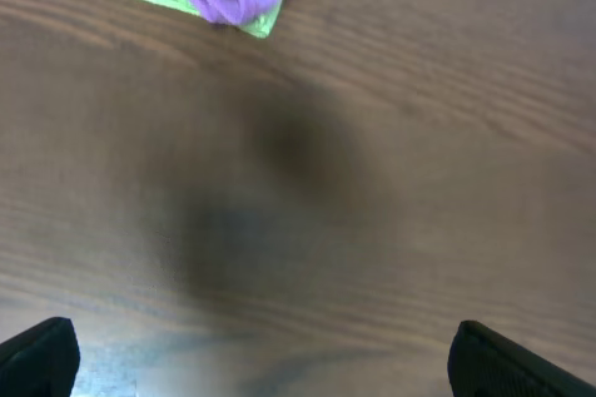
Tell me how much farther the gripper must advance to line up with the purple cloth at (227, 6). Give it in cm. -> Close to 22.5 cm.
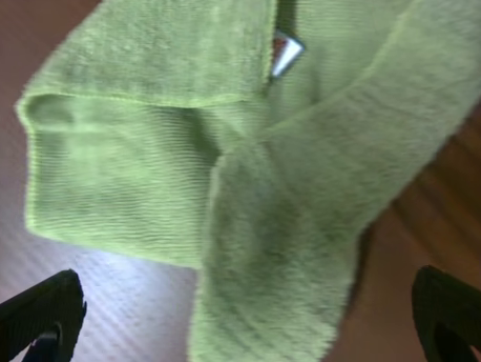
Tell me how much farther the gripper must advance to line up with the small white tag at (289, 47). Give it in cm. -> Close to 11.6 cm.
